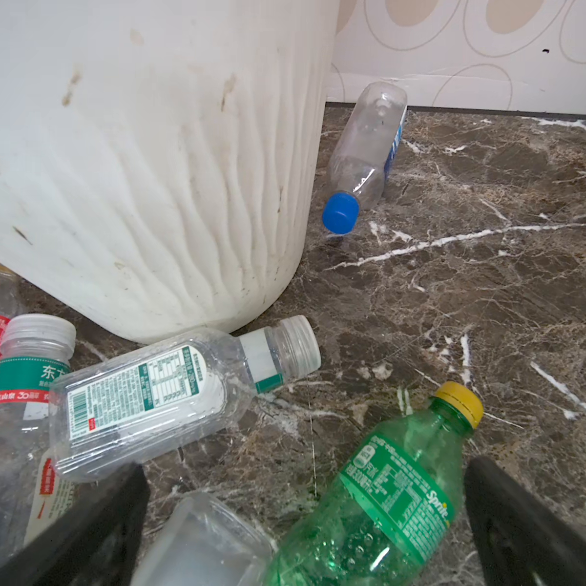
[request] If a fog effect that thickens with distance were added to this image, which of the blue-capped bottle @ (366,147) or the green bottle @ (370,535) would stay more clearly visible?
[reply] The green bottle
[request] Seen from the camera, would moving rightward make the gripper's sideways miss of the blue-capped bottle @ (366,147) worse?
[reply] No
